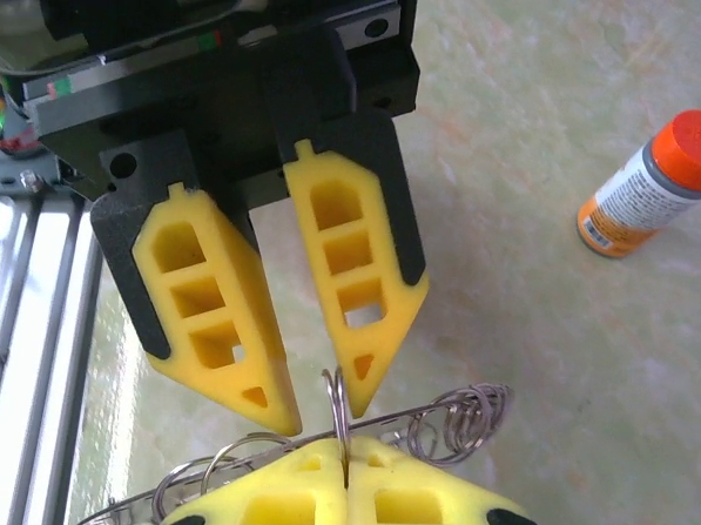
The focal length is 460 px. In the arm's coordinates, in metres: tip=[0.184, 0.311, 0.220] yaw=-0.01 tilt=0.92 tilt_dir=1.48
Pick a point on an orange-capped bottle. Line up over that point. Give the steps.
Orange-capped bottle: pixel (664, 181)
Where the gripper would land: (310, 503)
Offset right in the image ≈ 0.221 m
Offset up in the image ≈ 0.179 m
Image right, in the arm's axes = (cos(yaw), sin(yaw)) = (cos(-0.01), sin(-0.01)) = (1.000, -0.010)
Image up, in the arm's axes = (-sin(yaw), cos(yaw)) = (0.010, 1.000)
Move = offset right × image right + offset up × image up = 0.221 × (1.000, -0.010) + 0.179 × (0.010, 1.000) = (0.223, 0.177) m
Target = tip + move = (0.184, 0.311) + (0.223, 0.177) = (0.407, 0.488) m
Distance to move = √(0.223² + 0.177²) = 0.285 m
Lined up to begin with (within 0.02 m)? 0.285 ≥ 0.02, so no
